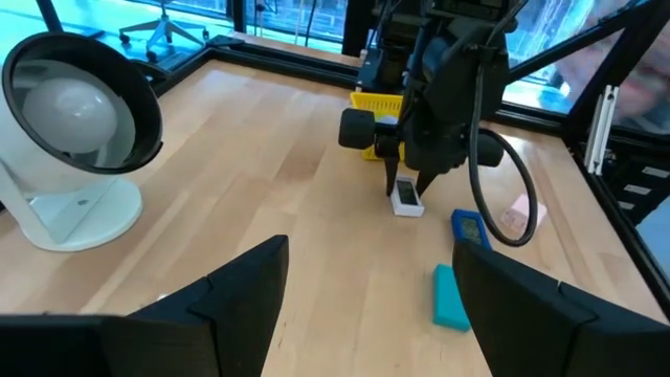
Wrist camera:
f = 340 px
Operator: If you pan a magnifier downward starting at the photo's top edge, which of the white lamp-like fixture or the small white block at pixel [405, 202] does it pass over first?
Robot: the white lamp-like fixture
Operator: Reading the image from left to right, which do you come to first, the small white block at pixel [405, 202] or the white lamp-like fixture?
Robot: the white lamp-like fixture
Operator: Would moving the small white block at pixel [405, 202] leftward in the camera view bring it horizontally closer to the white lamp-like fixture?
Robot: yes
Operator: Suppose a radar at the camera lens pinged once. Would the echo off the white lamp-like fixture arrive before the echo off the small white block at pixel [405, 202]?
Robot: yes
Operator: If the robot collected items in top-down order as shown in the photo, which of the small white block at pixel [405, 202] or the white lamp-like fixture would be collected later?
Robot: the small white block
